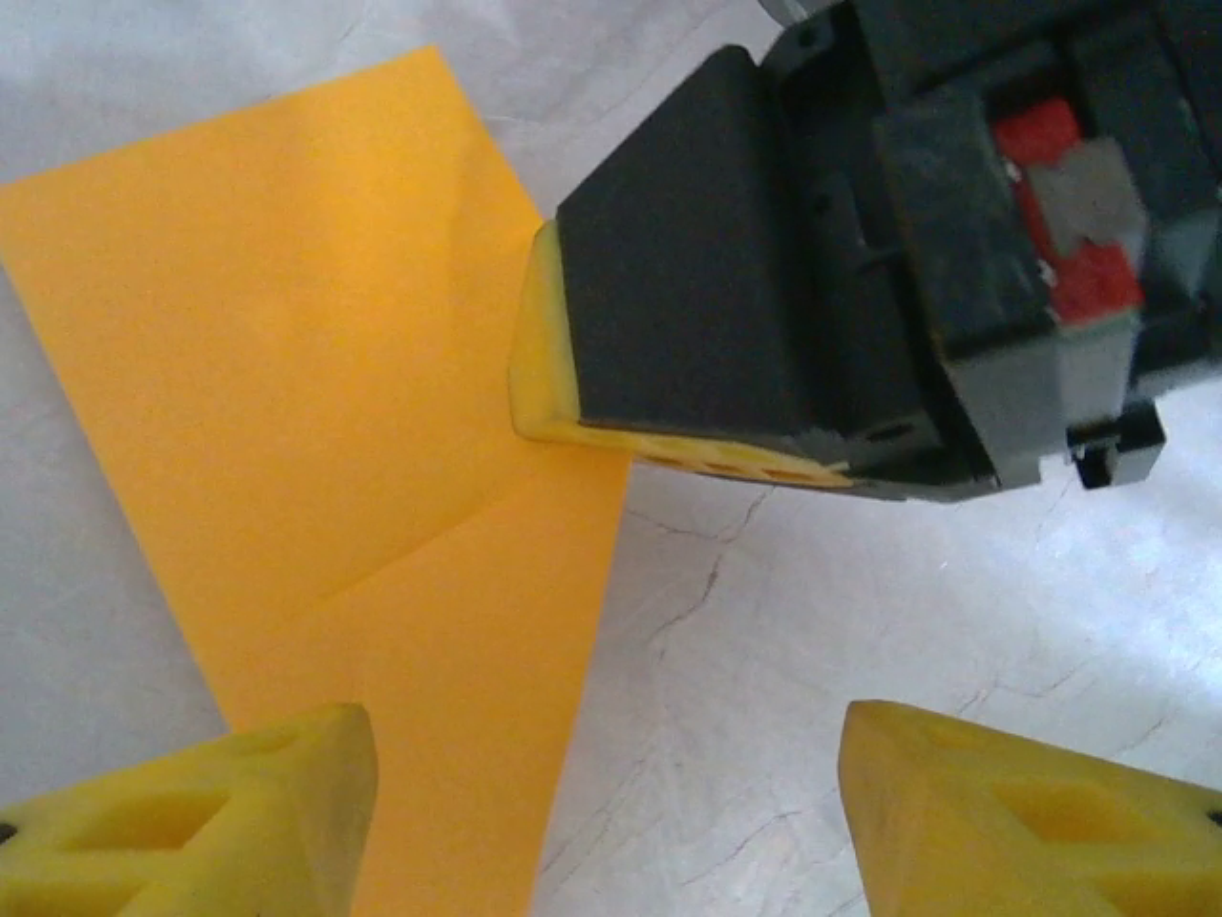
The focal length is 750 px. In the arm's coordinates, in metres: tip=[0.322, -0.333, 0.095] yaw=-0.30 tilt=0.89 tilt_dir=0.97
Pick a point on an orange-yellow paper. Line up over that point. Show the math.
Orange-yellow paper: at (325, 421)
Going straight down, the gripper lands at: (495, 753)
Offset right in the image ≈ -0.040 m
Offset up in the image ≈ 0.064 m
Image right, in the arm's axes = (cos(yaw), sin(yaw)) = (cos(-0.30), sin(-0.30)) = (0.955, -0.296)
Image up, in the arm's axes = (-sin(yaw), cos(yaw)) = (0.296, 0.955)
Move = offset right × image right + offset up × image up = -0.040 × (0.955, -0.296) + 0.064 × (0.296, 0.955) = (-0.019, 0.073) m
Goal = tip + move = (0.322, -0.333) + (-0.019, 0.073) = (0.303, -0.260) m
Distance to move = √((-0.019)² + 0.073²) = 0.075 m
Lined up already (within 0.02 m)? 0.075 ≥ 0.02, so no
